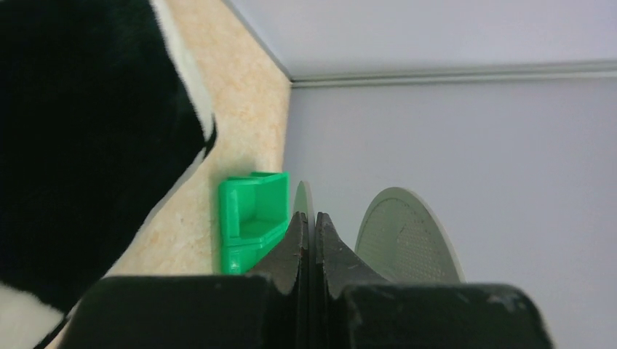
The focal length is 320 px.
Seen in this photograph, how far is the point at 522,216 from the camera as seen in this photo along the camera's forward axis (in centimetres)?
75.1

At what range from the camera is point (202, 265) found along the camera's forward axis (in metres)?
0.556

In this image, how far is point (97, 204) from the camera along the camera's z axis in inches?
7.01

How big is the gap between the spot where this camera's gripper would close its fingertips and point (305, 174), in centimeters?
77.6

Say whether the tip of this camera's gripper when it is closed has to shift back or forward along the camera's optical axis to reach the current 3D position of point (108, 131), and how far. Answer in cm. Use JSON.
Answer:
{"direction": "forward", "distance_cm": 2.3}

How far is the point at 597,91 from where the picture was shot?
0.745 metres

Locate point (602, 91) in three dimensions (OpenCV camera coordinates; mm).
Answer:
(689, -198, 743)

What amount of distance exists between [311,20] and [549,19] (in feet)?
1.571

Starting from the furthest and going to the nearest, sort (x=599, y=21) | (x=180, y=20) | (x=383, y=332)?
(x=599, y=21), (x=180, y=20), (x=383, y=332)

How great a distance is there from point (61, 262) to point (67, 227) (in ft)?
0.068

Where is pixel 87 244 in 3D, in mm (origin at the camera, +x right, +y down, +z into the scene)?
(-131, 41, 180)

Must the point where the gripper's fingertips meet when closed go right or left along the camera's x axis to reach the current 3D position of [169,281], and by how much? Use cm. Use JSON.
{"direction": "left", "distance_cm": 1.6}

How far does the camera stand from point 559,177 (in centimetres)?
74.1

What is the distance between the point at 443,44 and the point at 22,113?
78.6cm

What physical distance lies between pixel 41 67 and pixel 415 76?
2.798ft

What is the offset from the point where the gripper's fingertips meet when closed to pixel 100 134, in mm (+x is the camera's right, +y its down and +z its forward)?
(-115, -41, 18)

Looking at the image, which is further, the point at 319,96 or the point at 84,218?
the point at 319,96

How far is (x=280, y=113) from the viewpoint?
84.7 centimetres

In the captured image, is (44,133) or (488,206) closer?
(44,133)

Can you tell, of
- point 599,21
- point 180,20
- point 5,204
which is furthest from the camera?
point 599,21

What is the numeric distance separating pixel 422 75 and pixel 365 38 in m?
0.221

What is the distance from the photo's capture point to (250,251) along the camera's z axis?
721mm

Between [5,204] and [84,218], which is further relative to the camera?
[84,218]

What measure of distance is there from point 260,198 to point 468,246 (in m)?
0.526

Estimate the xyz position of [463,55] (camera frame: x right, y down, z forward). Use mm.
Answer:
(369, -292, 765)

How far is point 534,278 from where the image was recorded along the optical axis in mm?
726

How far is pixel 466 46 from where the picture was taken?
2.388 ft
